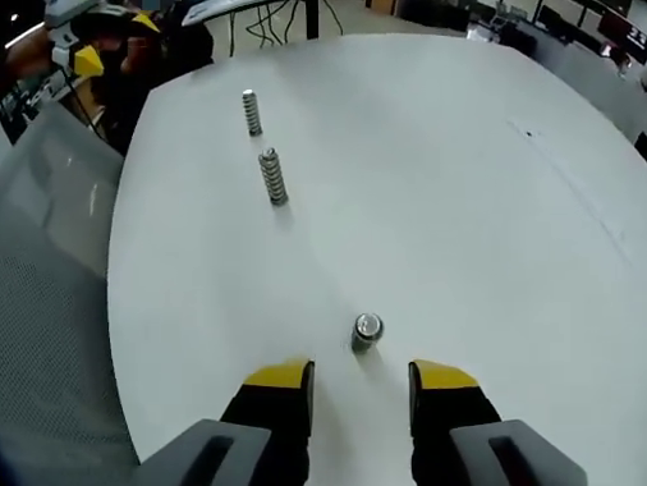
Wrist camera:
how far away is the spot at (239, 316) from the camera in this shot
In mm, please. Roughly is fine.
About 192 mm from the camera.
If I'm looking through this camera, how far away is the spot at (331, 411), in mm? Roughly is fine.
Its depth is about 154 mm.
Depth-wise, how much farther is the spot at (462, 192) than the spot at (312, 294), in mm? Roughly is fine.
Roughly 45 mm.
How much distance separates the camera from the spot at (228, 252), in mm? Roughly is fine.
222 mm.
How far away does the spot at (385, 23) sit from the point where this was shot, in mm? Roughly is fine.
I'd say 3115 mm.
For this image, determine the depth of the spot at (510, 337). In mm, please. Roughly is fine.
Looks like 167 mm.
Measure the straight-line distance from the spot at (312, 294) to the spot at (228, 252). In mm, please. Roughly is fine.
About 83 mm apart.
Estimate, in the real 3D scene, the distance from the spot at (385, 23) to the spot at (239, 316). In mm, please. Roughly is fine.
Close to 4632 mm.
